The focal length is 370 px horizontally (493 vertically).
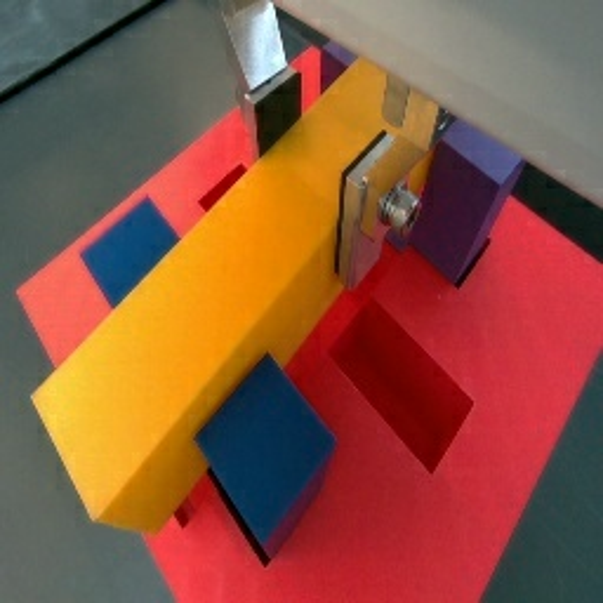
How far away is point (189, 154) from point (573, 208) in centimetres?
25.6

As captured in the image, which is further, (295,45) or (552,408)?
(295,45)

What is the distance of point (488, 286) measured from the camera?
0.625 feet

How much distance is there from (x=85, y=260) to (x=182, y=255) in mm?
42

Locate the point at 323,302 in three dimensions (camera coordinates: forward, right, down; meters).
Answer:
(0.144, 0.011, 0.000)

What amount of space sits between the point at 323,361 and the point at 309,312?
0.044 m

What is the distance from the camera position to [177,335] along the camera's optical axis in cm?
10.6

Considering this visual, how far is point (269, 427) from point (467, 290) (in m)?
0.131

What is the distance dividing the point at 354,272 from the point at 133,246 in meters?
0.081

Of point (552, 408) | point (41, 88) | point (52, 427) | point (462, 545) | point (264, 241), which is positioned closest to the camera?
point (52, 427)

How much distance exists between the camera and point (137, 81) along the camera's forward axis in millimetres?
347

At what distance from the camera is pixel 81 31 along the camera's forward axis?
361mm

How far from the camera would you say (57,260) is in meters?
0.201

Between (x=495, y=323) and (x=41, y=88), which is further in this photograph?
(x=41, y=88)

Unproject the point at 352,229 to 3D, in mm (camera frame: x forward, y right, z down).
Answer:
(116, 18, -17)

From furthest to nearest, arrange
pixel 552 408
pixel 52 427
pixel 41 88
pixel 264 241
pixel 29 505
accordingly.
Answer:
pixel 41 88
pixel 29 505
pixel 552 408
pixel 264 241
pixel 52 427

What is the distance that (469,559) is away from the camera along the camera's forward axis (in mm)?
142

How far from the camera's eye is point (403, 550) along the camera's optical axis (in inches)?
5.66

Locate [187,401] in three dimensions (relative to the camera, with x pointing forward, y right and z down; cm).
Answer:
(9.8, -2.9, 2.0)

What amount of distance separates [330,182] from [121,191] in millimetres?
226

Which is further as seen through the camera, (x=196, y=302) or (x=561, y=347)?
(x=561, y=347)

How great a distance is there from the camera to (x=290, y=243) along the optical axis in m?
0.118

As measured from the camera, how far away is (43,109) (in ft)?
1.094
